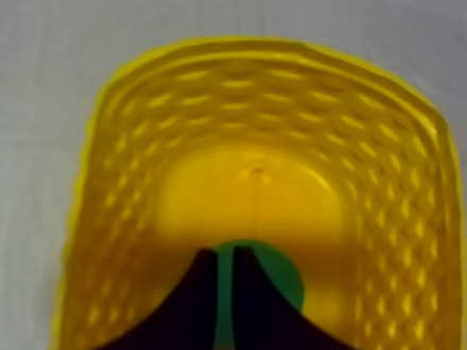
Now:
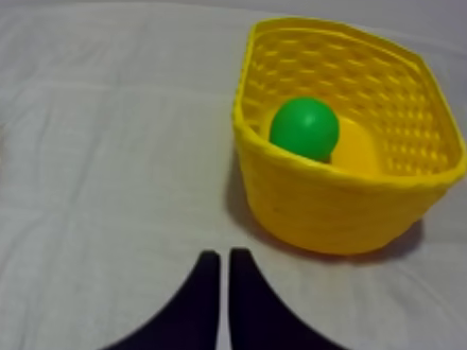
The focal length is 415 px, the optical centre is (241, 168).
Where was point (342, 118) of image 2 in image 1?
[296, 164]
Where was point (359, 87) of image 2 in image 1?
[327, 128]
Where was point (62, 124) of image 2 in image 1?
out of view
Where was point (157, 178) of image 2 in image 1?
[16, 315]
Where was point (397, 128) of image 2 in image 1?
[380, 211]
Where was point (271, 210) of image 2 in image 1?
out of view
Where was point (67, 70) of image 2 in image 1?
out of view
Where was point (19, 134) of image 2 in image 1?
out of view
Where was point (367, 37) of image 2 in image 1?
[348, 64]
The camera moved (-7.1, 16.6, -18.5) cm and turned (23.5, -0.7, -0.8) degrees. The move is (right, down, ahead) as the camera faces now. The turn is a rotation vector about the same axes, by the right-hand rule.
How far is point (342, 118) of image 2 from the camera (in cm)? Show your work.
Same point in image 1: (296, 164)
Lens distortion: small
Corrected for the turn = (296, 164) rotated by (-23.5, 0.7, 0.8) degrees = (305, 345)
Disparity in y = 345 - 118 = 227 px
Pixels from centre = 345 - 168 = 177 px
Depth = (focal length * move down - pixels from centre * move ahead) / disparity = (415 * 16.6 - 177 * (-18.5)) / 227 = (6889 - (-3274.5)) / 227 = 10163.5 / 227 = 44.8 cm
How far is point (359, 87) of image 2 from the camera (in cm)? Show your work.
Same point in image 1: (327, 128)
Lens distortion: too large to triangulate
Estimated depth ~ 42.9 cm
